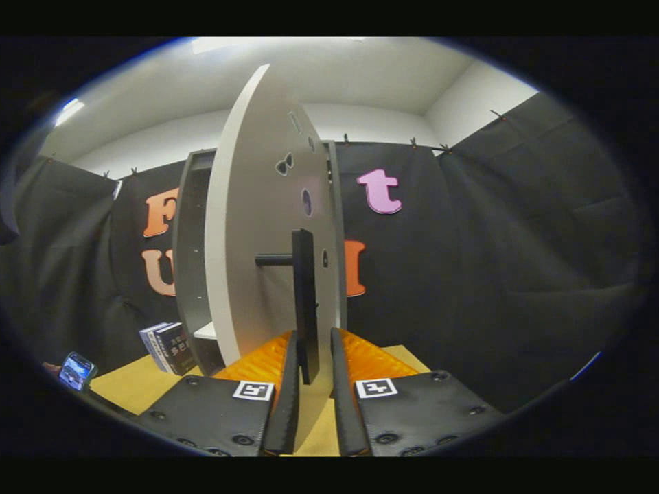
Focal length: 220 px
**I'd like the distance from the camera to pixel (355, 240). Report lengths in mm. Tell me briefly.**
Looking through the camera, pixel (355, 240) is about 1041 mm away.

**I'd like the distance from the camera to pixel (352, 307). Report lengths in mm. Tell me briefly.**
Looking through the camera, pixel (352, 307) is about 1018 mm away.

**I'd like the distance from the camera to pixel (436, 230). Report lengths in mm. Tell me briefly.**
Looking through the camera, pixel (436, 230) is about 1056 mm away.

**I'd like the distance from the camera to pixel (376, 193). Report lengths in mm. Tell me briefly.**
Looking through the camera, pixel (376, 193) is about 1066 mm away.

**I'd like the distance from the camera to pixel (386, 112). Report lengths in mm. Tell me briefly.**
Looking through the camera, pixel (386, 112) is about 1980 mm away.

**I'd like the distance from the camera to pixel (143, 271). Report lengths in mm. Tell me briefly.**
Looking through the camera, pixel (143, 271) is about 924 mm away.

